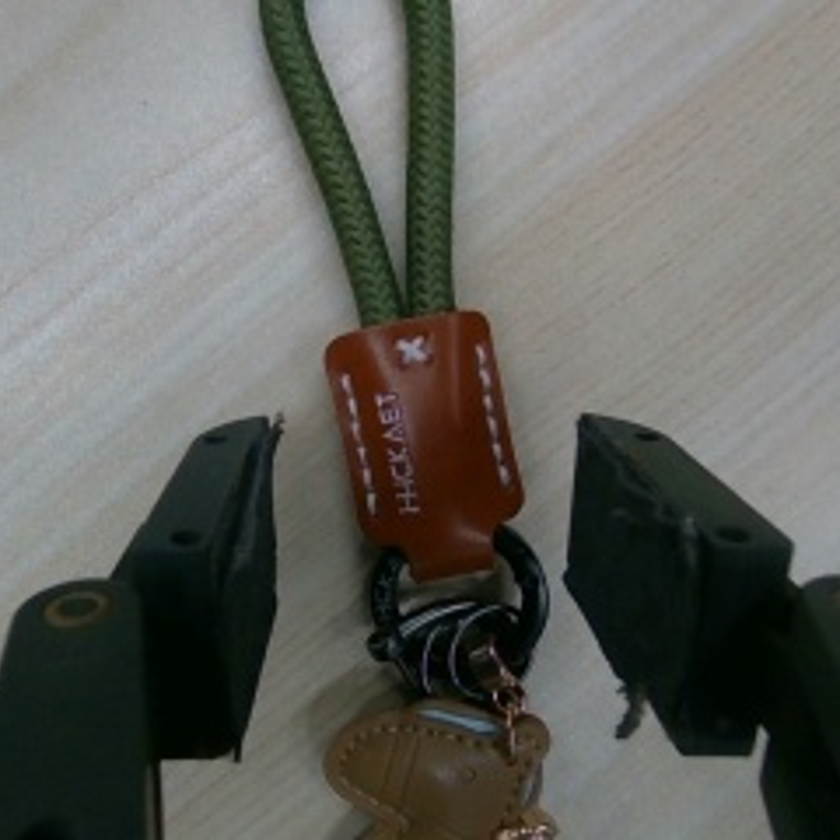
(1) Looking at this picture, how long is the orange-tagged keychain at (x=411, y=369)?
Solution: Around 3.8 centimetres
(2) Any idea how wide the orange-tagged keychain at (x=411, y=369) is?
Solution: Around 2.5 centimetres
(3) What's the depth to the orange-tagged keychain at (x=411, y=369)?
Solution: Around 11.1 centimetres
